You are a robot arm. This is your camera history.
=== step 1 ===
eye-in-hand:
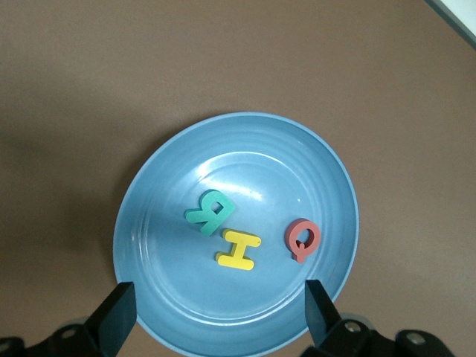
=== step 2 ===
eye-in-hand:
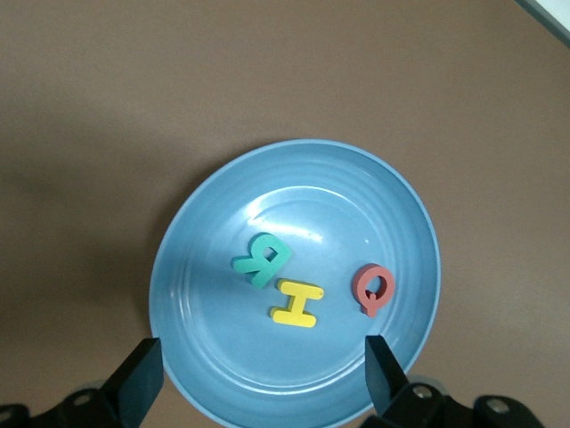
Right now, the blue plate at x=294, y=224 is 9 cm from the gripper tips.
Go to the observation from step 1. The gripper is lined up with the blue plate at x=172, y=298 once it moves 4 cm to the left and 4 cm down.
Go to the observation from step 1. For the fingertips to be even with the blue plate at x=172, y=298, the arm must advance 6 cm.
